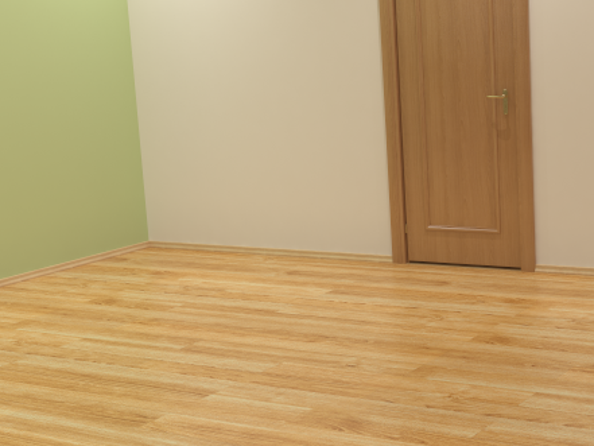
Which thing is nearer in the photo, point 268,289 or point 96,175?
point 268,289

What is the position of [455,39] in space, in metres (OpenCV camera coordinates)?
(0.99, -1.14, 7.43)

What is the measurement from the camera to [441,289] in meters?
7.06

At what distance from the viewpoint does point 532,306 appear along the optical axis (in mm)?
6473

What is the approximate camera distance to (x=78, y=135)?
28.1 feet

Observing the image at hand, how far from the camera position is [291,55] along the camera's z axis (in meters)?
8.16

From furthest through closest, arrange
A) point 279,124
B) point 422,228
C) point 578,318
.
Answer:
1. point 279,124
2. point 422,228
3. point 578,318

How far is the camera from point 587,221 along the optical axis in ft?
23.3

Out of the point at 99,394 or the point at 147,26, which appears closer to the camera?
the point at 99,394

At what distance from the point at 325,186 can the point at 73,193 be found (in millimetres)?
1799

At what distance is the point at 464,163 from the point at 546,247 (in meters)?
0.75

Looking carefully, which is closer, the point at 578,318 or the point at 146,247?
the point at 578,318

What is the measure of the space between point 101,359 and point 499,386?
6.75 ft

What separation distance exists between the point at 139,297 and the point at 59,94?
1790 mm

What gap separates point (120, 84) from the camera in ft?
29.1

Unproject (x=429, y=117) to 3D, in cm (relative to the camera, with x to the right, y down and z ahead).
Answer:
(85, -67, 763)

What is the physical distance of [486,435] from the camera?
449 cm

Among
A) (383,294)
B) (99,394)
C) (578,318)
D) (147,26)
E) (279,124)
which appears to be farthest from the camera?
(147,26)

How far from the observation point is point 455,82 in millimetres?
7476

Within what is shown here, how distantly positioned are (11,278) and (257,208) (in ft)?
5.71

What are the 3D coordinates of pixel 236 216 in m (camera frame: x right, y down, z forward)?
(-0.43, -0.05, 8.66)

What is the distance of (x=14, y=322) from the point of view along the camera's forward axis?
6.96 meters

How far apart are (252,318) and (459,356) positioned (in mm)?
1464
